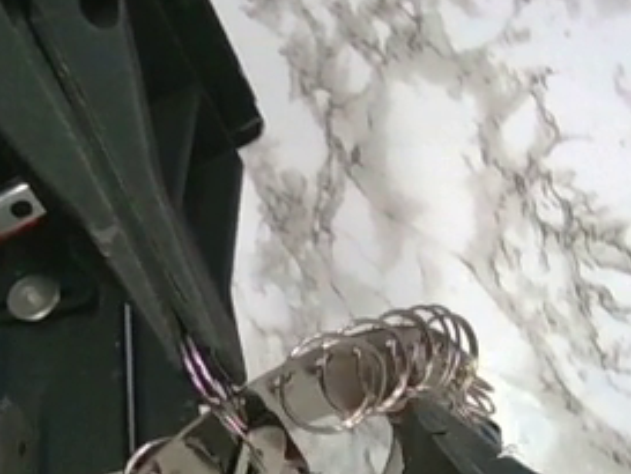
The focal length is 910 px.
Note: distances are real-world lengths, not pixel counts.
Measure the straight-line distance from pixel (223, 463) to pixel (3, 137). Tell me briefly.
About 82 mm apart.

Measure the straight-line distance from pixel (354, 95) to pixel (310, 220). Tell me briefly.
About 95 mm apart.

Measure the straight-line distance from pixel (276, 52) to pixel (250, 442). Tell me briefly.
About 433 mm apart.

Could you estimate how far pixel (310, 220) is from the camera? Tell me briefly.
Estimated at 500 mm.

Is pixel (382, 167) nearer the camera than pixel (223, 463) is?
Nope.

When you look at this photo, can you tell me which of the two, pixel (250, 442) or pixel (276, 52), is positioned farther away from the camera that took it? Answer in a sentence.
Pixel (276, 52) is the farther one.

